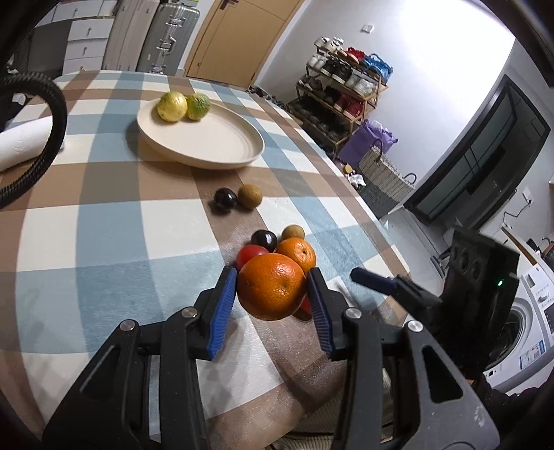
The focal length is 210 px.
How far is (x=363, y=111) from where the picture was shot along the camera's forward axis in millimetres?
1618

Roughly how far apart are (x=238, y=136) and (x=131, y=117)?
215mm

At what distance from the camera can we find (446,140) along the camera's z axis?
1.289m

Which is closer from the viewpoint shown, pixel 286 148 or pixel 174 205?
pixel 174 205

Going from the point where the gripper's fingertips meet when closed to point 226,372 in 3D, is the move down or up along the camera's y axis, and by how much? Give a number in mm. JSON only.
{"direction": "down", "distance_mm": 94}

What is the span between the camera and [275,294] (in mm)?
104

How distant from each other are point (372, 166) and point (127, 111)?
1.315 m

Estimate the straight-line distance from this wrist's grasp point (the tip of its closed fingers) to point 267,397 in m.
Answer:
0.123

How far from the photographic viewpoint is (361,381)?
4.2 centimetres

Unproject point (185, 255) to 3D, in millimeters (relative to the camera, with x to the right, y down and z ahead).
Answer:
(-84, 38, 197)

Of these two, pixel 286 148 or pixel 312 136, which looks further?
pixel 312 136

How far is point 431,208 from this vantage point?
7.934ft

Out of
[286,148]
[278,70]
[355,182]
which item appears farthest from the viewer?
[278,70]

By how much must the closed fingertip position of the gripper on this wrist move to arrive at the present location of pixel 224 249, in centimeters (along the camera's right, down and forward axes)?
(-5.0, 0.0, 9.5)

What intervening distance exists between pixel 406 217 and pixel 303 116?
180.3cm

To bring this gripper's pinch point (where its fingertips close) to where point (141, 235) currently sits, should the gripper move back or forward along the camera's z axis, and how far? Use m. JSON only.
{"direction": "forward", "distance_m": 0.053}

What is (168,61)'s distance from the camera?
137.8cm

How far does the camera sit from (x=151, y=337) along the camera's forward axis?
0.062 m

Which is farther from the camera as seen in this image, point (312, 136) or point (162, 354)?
point (312, 136)

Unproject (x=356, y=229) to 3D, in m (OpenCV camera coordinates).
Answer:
(0.170, 0.024, 0.399)

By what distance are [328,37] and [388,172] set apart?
5.420ft

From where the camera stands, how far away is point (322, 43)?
155.6cm

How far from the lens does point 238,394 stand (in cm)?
12.9

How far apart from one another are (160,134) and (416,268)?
2.183 meters

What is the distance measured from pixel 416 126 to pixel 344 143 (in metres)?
0.732

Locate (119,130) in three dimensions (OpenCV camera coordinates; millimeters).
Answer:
(-243, -139, 257)

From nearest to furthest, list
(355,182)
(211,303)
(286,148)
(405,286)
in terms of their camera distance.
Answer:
(211,303) → (405,286) → (286,148) → (355,182)
